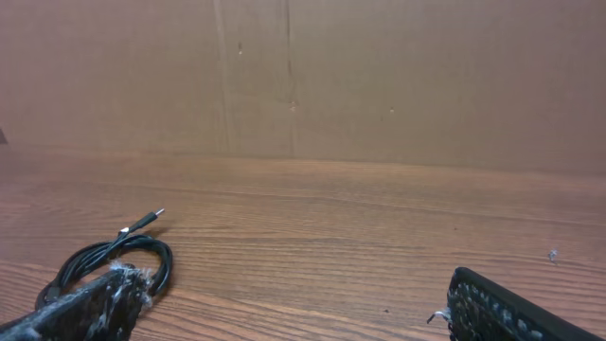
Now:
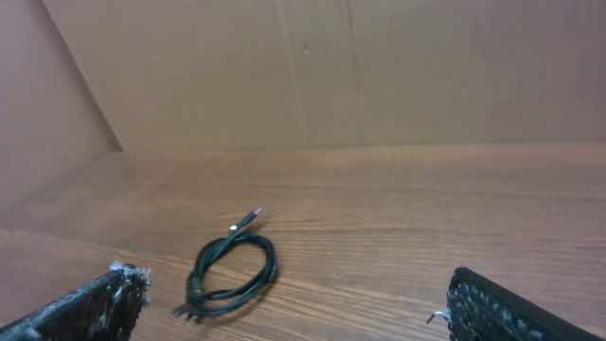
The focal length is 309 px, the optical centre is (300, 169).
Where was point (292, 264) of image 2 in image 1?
[191, 274]
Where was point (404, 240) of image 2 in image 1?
[324, 250]
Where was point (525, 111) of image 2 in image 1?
[445, 135]
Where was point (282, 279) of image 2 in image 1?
[175, 292]
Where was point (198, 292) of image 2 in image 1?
hidden
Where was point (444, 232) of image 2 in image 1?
[366, 244]
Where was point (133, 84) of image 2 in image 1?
[31, 63]
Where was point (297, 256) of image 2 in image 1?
[199, 265]
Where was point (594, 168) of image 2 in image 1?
[500, 191]
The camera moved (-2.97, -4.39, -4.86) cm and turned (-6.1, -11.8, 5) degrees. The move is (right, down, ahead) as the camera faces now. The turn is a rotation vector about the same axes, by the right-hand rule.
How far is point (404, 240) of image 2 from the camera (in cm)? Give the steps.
Same point in image 1: (324, 250)
Lens distortion: small
Corrected for the turn = (324, 250) rotated by (6.1, 11.8, -5) degrees = (395, 213)
Shift in y = 213 − 240 = -27 px
Pixels from centre = 213 − 169 = 44 px
Depth = (focal length × move down − pixels from centre × move ahead) ÷ shift = (309 × (-4.39) − 44 × (-4.86)) ÷ (-27) = (-1356.51 − (-213.84)) ÷ (-27) = -1142.67 ÷ (-27) = 42.3 cm
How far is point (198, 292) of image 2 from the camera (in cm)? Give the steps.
Same point in image 1: hidden, so can't triangulate
Depth ≈ 39.8 cm
